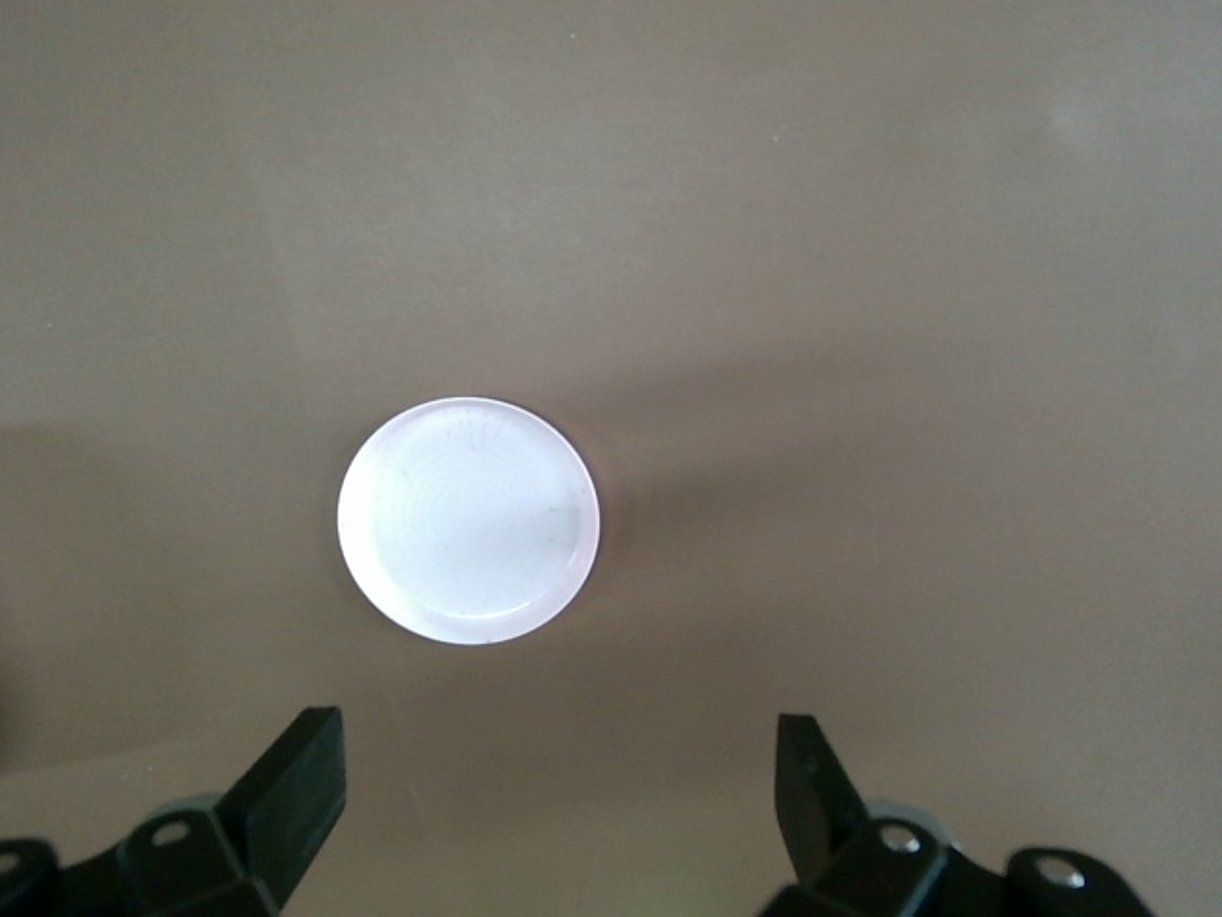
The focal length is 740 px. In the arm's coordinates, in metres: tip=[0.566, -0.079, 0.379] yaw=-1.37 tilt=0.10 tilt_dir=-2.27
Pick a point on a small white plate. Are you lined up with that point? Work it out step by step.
Small white plate: at (468, 501)
Spot straight below the gripper: (562, 446)
Error right in the picture ≈ -0.070 m
Error up in the picture ≈ -0.041 m
Picture right, in the arm's axes = (cos(yaw), sin(yaw)) = (cos(-1.37), sin(-1.37)) = (0.199, -0.980)
Picture up, in the arm's axes = (-sin(yaw), cos(yaw)) = (0.980, 0.199)
Move = error right × picture right + error up × picture up = -0.070 × (0.199, -0.980) + (-0.041) × (0.980, 0.199) = (-0.054, 0.060) m
New position = tip + move = (0.566, -0.079) + (-0.054, 0.060) = (0.512, -0.019) m
Distance to move = √((-0.054)² + 0.060²) = 0.081 m
Lined up (within 0.02 m)? 0.081 ≥ 0.02, so no
